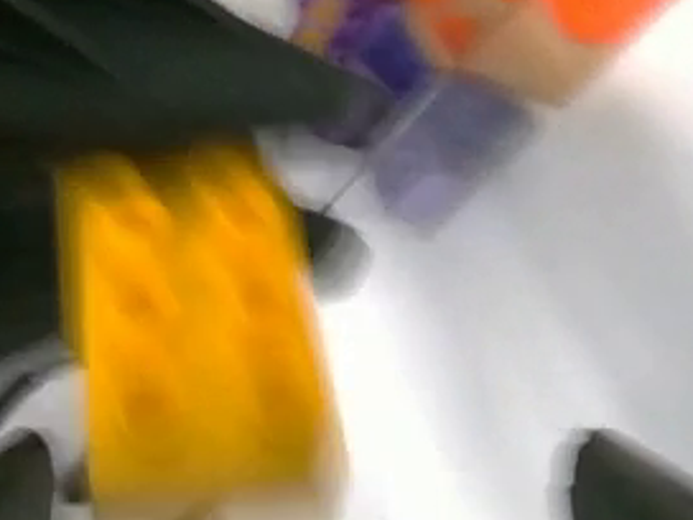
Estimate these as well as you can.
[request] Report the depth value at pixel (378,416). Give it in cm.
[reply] Somewhere near 42.9 cm.
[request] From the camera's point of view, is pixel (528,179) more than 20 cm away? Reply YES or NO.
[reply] YES
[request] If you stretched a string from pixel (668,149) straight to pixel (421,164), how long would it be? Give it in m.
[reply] approx 0.093 m
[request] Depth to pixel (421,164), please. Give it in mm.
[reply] 394 mm from the camera.
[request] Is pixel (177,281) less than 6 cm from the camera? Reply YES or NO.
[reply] NO
